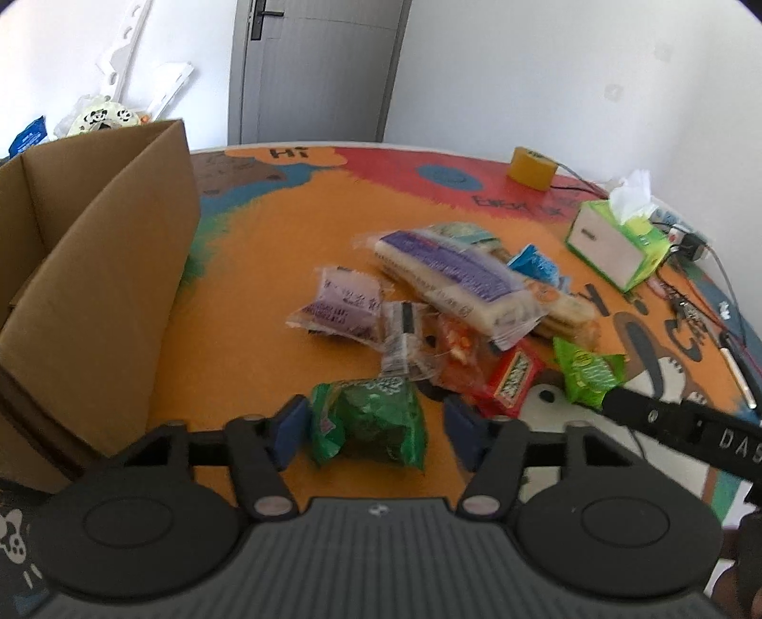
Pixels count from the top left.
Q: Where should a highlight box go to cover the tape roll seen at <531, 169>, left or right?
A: right
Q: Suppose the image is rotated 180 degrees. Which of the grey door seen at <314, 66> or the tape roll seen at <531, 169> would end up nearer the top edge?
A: the tape roll
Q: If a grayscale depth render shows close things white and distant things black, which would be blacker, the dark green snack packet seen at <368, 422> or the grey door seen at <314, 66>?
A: the grey door
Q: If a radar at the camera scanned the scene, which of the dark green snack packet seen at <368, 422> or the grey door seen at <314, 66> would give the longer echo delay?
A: the grey door
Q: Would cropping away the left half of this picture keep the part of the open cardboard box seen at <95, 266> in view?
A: no
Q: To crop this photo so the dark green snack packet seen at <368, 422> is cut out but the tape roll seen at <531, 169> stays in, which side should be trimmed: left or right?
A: left
